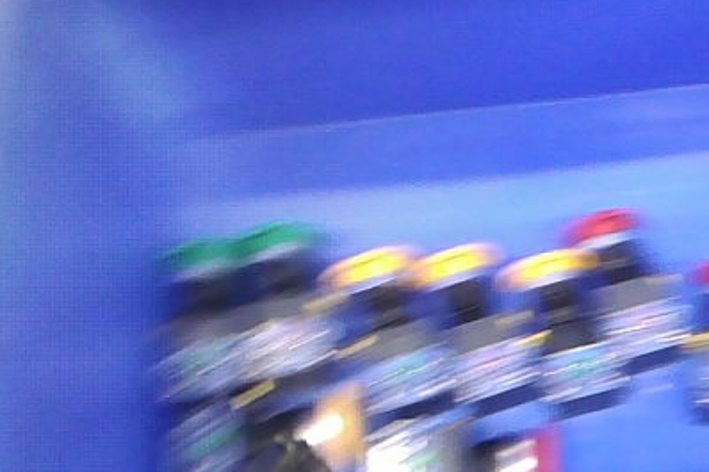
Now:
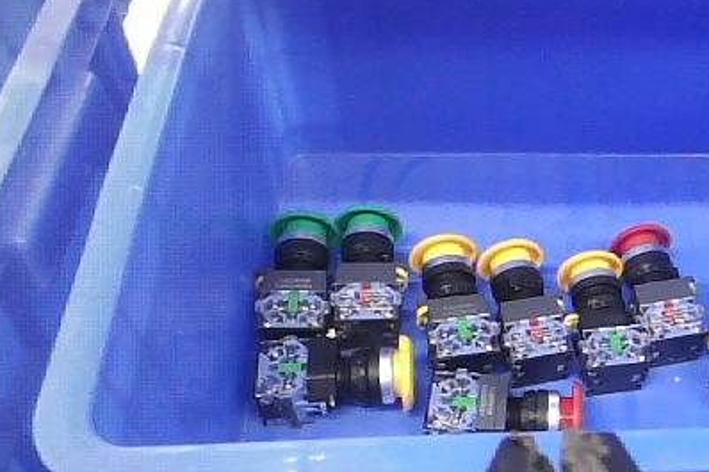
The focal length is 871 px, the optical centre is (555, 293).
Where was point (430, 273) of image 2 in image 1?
[361, 298]
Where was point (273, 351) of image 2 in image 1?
[181, 429]
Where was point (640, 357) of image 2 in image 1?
[616, 380]
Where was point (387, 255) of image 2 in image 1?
[304, 284]
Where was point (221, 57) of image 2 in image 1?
[51, 88]
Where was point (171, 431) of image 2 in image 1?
out of view
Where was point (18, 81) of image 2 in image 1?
out of view
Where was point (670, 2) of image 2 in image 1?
out of view
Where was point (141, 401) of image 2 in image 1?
out of view
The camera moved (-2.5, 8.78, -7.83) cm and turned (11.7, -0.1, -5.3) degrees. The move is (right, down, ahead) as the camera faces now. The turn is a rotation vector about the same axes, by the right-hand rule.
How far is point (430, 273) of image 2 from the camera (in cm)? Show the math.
Same point in image 1: (361, 298)
Lens distortion: small
With the camera's turn undone = (361, 298) rotated by (-11.7, 0.1, 5.3) degrees = (351, 460)
Parallax in y = 460 - 273 = 187 px
Pixels from centre = 460 - 293 = 167 px
Depth = (focal length · move down - pixels from centre · move ahead) / parallax = (871 · 8.78 - 167 · (-7.83)) / 187 = (7647.38 - (-1307.61)) / 187 = 8954.99 / 187 = 47.9 cm
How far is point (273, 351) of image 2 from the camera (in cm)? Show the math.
Same point in image 1: (181, 429)
Lens distortion: small
With the camera's turn undone = (181, 429) rotated by (-11.7, 0.1, 5.3) degrees = (144, 582)
Parallax in y = 582 - 351 = 231 px
Pixels from centre = 582 - 293 = 289 px
Depth = (focal length · move down - pixels from centre · move ahead) / parallax = (871 · 8.78 - 289 · (-7.83)) / 231 = (7647.38 - (-2262.87)) / 231 = 9910.25 / 231 = 42.9 cm
